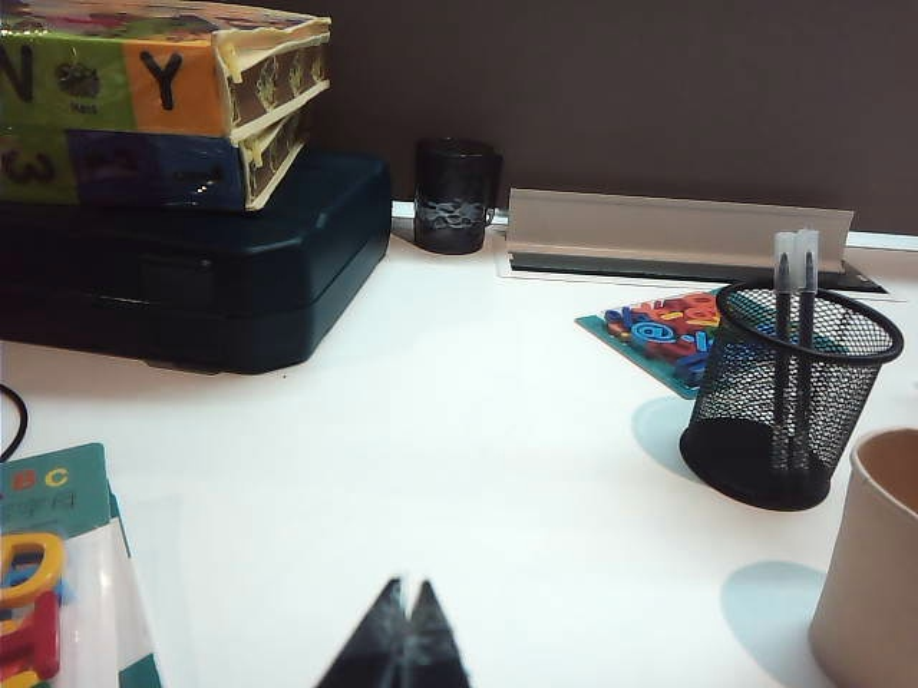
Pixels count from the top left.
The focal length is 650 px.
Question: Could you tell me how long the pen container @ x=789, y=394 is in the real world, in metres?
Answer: approx. 0.125 m

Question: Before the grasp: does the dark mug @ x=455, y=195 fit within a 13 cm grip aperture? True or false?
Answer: true

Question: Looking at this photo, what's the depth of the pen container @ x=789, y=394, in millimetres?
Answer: approx. 329 mm

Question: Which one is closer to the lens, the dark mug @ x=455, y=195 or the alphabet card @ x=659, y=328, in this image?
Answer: the alphabet card

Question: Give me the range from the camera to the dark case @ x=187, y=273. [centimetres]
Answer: approx. 39.4 cm

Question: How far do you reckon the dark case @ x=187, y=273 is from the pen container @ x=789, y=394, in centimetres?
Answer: approx. 34.5 cm

